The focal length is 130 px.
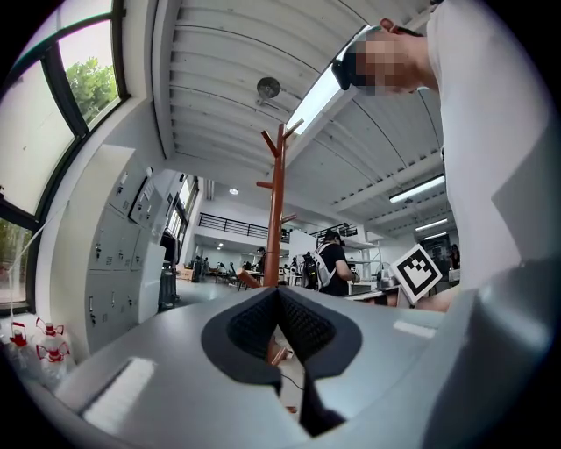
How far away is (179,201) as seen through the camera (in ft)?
11.557

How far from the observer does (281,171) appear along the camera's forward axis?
1.236 feet

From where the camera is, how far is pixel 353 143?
5.271ft

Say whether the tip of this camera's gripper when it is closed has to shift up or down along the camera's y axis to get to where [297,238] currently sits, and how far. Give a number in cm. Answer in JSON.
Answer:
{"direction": "down", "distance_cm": 59.4}

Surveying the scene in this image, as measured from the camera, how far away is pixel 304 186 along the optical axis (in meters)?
2.760

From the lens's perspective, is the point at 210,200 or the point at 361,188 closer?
the point at 361,188

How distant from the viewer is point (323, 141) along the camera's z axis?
1.663 meters

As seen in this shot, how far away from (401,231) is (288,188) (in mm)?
4888

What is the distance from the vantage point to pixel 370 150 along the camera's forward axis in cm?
165.8

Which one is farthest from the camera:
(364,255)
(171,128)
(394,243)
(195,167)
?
(394,243)

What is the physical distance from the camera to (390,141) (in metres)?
1.414

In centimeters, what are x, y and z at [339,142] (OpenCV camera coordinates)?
(87.0, -116.1, 163.9)

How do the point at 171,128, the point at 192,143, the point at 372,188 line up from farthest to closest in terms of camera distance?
the point at 372,188
the point at 192,143
the point at 171,128

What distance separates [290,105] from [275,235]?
1658 mm

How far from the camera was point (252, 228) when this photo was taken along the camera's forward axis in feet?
16.845

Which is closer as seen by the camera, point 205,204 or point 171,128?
point 171,128

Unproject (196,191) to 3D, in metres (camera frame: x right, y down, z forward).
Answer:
(-3.411, -1.302, 4.897)

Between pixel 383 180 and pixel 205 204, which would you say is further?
pixel 205 204

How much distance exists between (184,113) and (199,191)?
13.939 feet

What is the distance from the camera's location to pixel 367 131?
139.0 cm

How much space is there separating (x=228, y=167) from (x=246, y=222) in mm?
3045

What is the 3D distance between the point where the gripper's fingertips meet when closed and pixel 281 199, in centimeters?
26.3

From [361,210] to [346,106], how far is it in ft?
10.222

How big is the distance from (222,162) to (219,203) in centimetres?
305.6

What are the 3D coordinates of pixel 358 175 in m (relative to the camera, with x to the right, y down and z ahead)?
(1.528, -0.906, 2.239)

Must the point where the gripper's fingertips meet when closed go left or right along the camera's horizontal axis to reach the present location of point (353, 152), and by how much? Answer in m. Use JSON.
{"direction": "right", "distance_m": 1.147}

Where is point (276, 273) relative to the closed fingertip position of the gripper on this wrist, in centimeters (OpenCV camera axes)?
(-1.4, 5.8, 17.3)
